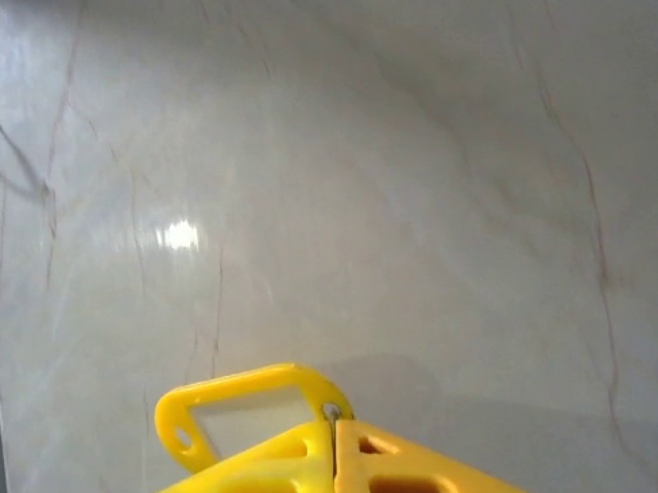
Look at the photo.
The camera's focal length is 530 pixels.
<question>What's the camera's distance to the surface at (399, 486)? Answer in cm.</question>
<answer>7.1 cm.</answer>
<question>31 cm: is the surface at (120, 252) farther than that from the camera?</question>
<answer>no</answer>
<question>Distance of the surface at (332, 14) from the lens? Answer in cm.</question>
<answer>The depth is 11.9 cm.</answer>
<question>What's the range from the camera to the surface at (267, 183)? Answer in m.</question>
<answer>The depth is 0.122 m.</answer>
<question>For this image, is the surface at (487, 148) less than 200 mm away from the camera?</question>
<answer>yes</answer>
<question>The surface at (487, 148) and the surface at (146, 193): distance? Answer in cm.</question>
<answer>I'd say 8.0 cm.</answer>
